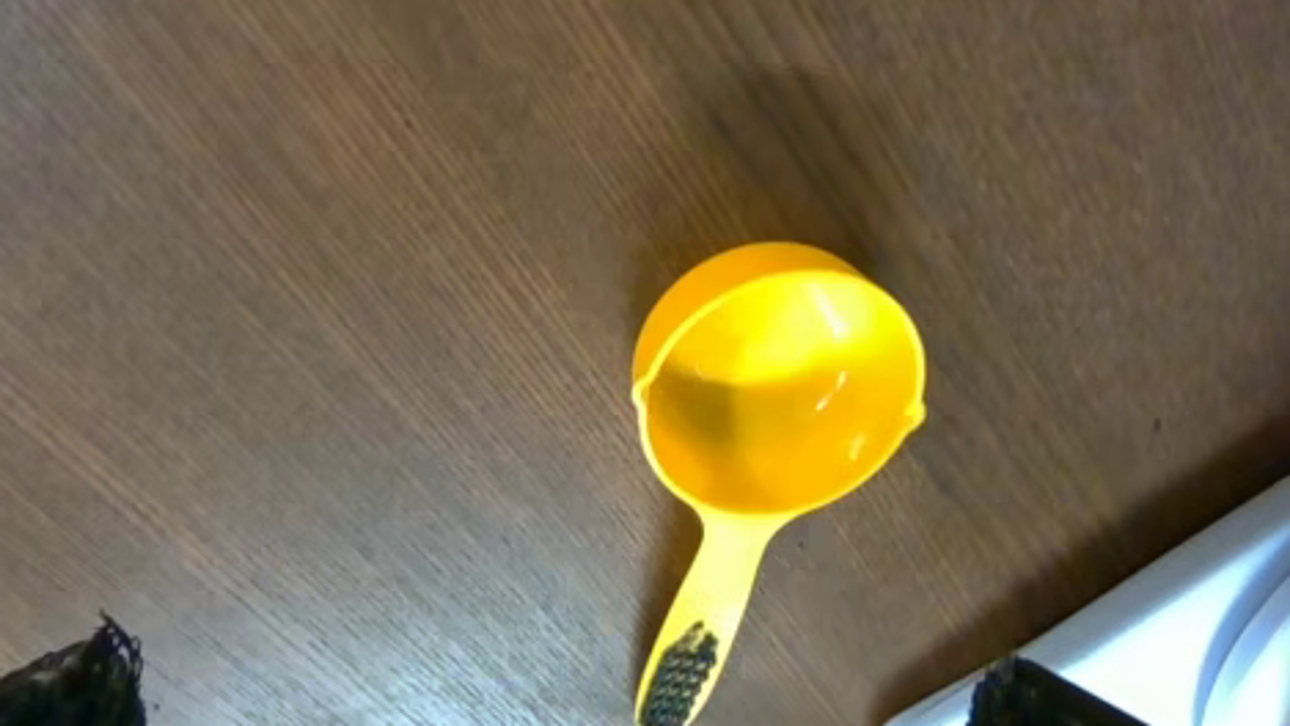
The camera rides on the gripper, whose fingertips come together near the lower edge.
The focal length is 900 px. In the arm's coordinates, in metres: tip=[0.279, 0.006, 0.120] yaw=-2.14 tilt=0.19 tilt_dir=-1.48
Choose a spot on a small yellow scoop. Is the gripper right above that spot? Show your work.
Small yellow scoop: pixel (779, 353)
Going straight down, the gripper lands at: (486, 341)
Gap right in the image ≈ 0.072 m
Gap up in the image ≈ -0.004 m
Image right, in the arm's axes = (cos(yaw), sin(yaw)) = (cos(-2.14), sin(-2.14)) = (-0.539, -0.842)
Image up, in the arm's axes = (-sin(yaw), cos(yaw)) = (0.842, -0.539)
Move = gap right × image right + gap up × image up = 0.072 × (-0.539, -0.842) + (-0.004) × (0.842, -0.539) = (-0.042, -0.058) m
Target = tip + move = (0.279, 0.006) + (-0.042, -0.058) = (0.237, -0.052) m
Distance to move = √((-0.042)² + (-0.058)²) = 0.072 m
Lined up (within 0.02 m)? 0.072 ≥ 0.02, so no
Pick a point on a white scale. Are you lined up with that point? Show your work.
White scale: pixel (1219, 639)
Going straight down, the gripper lands at: (486, 341)
Gap right in the image ≈ 0.205 m
Gap up in the image ≈ -0.087 m
Image right, in the arm's axes = (cos(yaw), sin(yaw)) = (cos(-2.14), sin(-2.14)) = (-0.539, -0.842)
Image up, in the arm's axes = (-sin(yaw), cos(yaw)) = (0.842, -0.539)
Move = gap right × image right + gap up × image up = 0.205 × (-0.539, -0.842) + (-0.087) × (0.842, -0.539) = (-0.184, -0.126) m
Target = tip + move = (0.279, 0.006) + (-0.184, -0.126) = (0.095, -0.120) m
Distance to move = √((-0.184)² + (-0.126)²) = 0.223 m
Lined up (within 0.02 m)? 0.223 ≥ 0.02, so no
